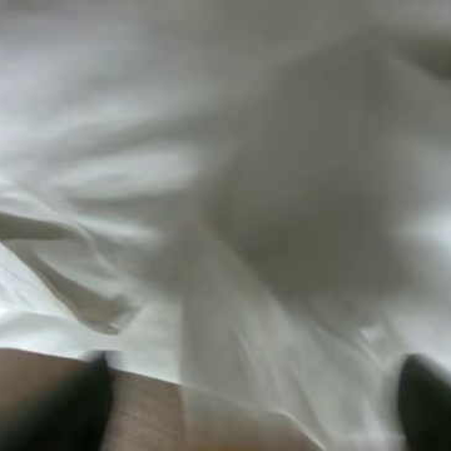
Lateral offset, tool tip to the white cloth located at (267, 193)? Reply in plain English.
0.2 inches to the right, more or less.
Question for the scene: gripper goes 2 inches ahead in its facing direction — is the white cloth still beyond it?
Yes
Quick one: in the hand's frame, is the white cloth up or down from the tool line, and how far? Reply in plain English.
Move 0.4 inches up.
